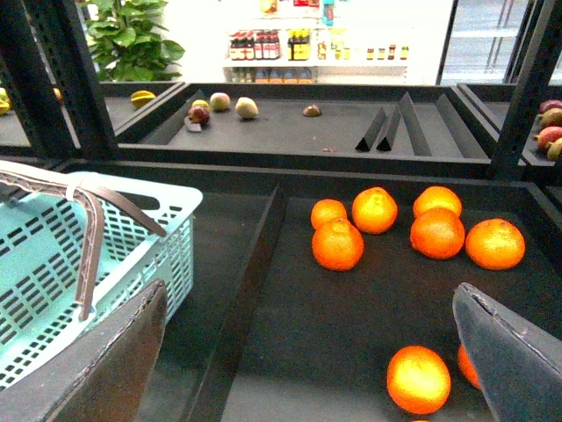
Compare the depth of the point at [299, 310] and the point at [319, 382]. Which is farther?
the point at [299, 310]
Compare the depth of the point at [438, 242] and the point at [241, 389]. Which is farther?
the point at [438, 242]
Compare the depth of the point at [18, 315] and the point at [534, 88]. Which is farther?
the point at [534, 88]
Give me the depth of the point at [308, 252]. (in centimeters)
around 72.9 cm
